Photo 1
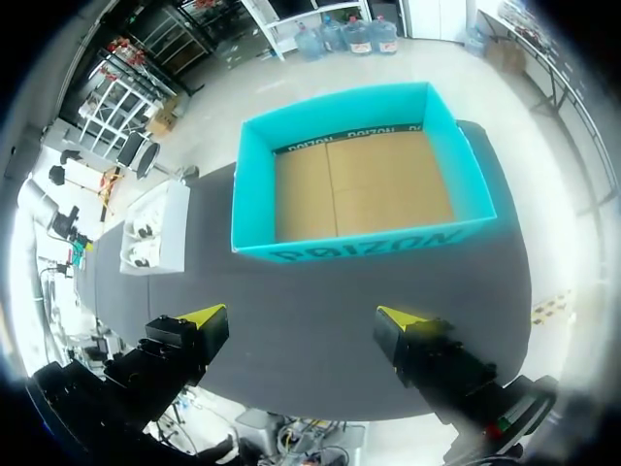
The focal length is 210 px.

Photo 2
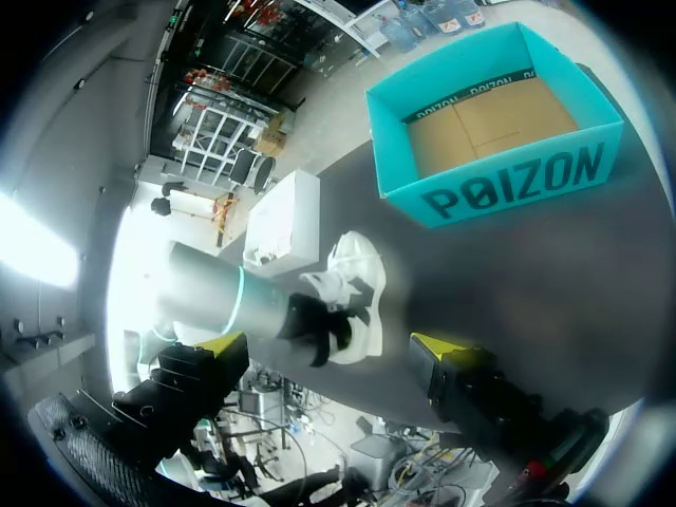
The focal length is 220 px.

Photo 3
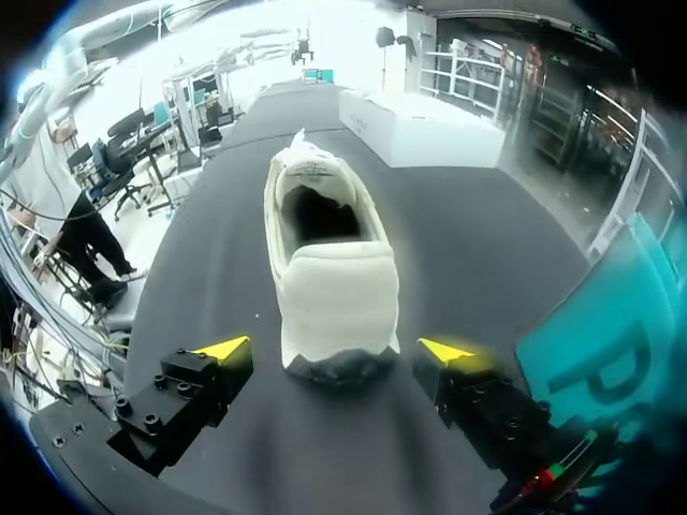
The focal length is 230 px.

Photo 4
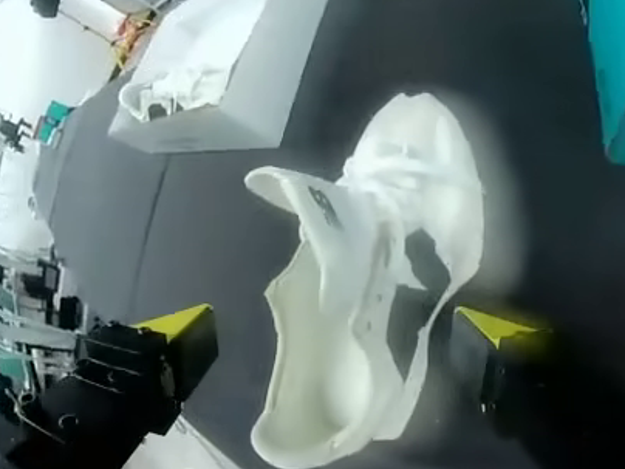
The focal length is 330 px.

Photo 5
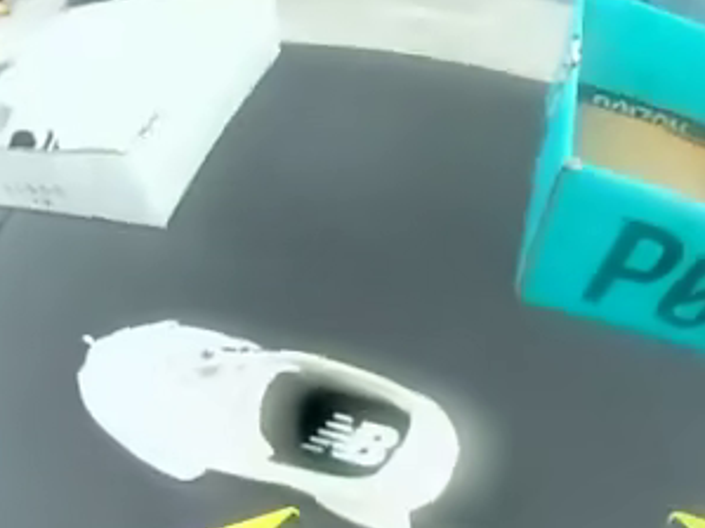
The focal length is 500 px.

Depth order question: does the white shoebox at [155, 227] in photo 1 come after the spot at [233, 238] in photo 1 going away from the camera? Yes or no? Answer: Yes.
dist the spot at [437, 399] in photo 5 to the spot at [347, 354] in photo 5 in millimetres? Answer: 77
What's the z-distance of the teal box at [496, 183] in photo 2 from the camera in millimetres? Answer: 225
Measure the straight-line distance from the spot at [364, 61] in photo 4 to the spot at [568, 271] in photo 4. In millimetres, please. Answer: 295
